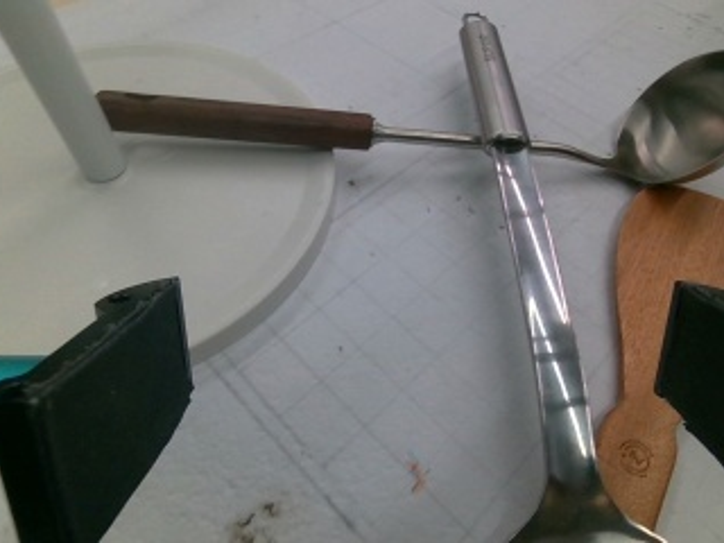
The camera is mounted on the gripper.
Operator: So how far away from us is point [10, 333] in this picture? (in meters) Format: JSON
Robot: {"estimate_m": 0.18}
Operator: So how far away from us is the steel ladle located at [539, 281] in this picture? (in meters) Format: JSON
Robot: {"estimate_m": 0.20}
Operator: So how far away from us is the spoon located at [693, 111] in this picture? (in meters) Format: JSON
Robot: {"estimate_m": 0.23}
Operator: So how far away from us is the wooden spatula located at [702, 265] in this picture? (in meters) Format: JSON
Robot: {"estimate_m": 0.21}
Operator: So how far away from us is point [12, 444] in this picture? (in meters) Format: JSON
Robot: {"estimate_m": 0.06}
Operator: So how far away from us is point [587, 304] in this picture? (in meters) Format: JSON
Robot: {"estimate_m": 0.21}
